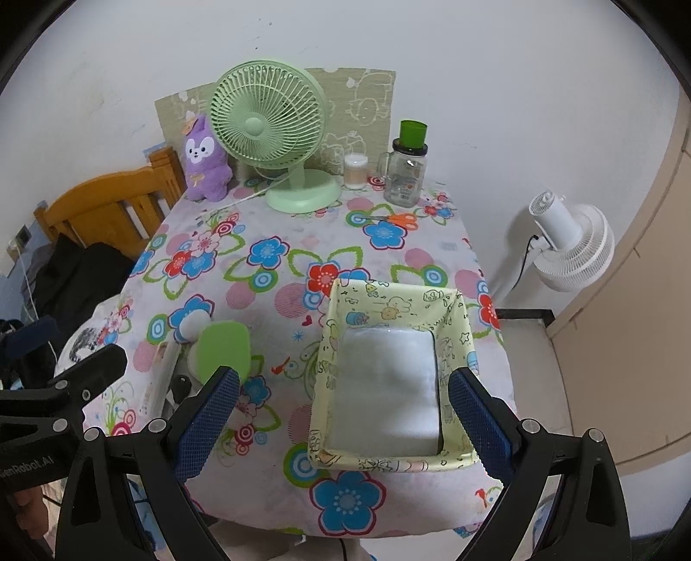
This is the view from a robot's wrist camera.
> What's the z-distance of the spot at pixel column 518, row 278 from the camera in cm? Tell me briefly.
Close to 68.3 centimeters.
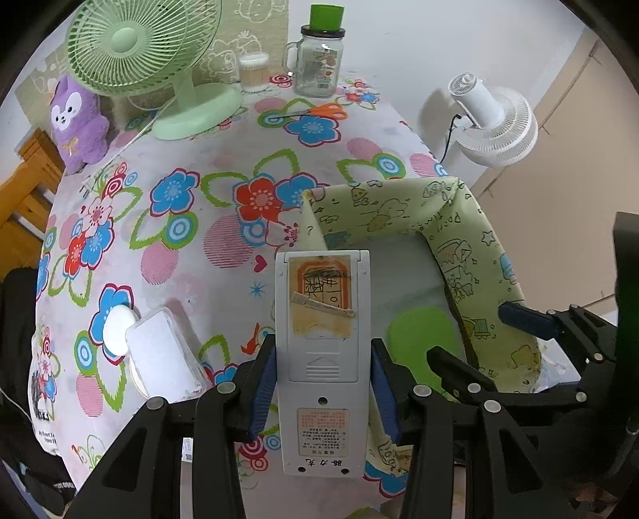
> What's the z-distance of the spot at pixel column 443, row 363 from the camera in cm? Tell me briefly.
Close to 12.6 centimeters.
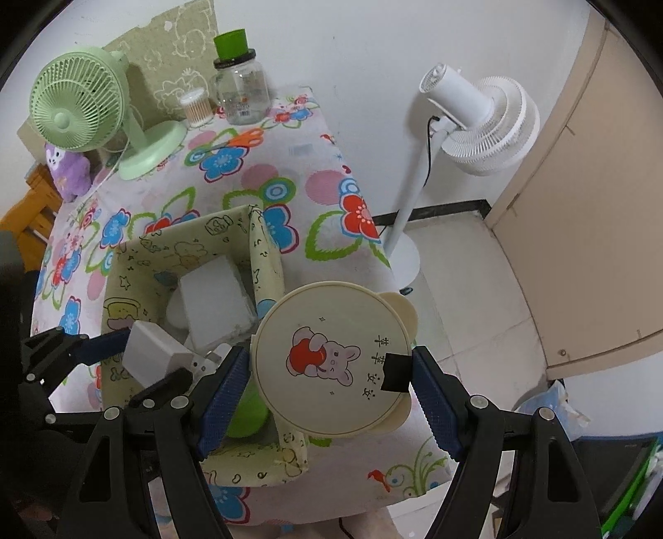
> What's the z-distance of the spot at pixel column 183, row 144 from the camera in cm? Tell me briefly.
Close to 37.8 centimeters.
